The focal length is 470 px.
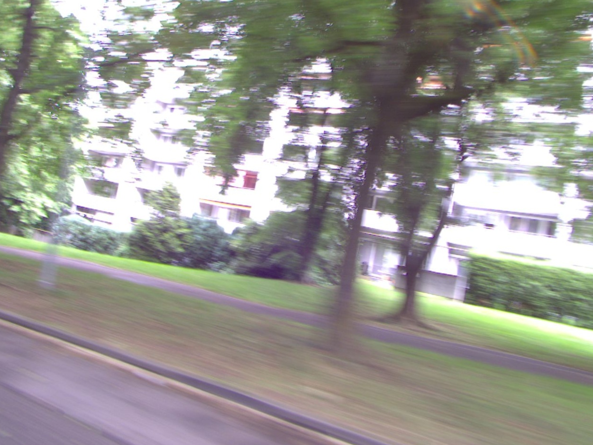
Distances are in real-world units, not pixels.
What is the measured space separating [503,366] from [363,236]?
14.5 feet

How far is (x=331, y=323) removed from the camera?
6.22m

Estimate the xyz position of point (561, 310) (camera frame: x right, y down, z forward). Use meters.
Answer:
(11.75, 3.80, 21.68)

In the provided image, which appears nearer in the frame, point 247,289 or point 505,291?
point 247,289

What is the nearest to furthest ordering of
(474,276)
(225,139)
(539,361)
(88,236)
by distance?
(539,361) < (225,139) < (474,276) < (88,236)

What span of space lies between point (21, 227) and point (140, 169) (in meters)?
24.0

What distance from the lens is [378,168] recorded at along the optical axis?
647cm

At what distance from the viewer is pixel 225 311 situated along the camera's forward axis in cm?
974

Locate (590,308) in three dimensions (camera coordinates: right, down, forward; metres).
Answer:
(12.50, 3.52, 20.80)

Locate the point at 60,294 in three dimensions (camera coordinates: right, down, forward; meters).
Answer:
(-4.18, 1.23, 7.96)

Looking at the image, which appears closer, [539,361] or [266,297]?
[539,361]

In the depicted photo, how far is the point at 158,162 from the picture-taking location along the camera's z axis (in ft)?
139

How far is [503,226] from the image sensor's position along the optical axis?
1248 inches

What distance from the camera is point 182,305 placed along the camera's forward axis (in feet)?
31.4

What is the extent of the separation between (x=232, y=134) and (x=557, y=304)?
15.9 meters

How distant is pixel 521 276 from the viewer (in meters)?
22.3

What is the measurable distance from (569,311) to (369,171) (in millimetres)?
18871

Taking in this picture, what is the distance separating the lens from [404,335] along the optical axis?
11039mm

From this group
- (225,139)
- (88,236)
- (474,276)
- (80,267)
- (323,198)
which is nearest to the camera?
(80,267)

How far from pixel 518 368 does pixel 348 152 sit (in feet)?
36.7

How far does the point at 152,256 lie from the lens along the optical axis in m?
26.6

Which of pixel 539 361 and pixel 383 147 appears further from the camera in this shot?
pixel 539 361

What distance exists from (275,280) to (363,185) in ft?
52.2
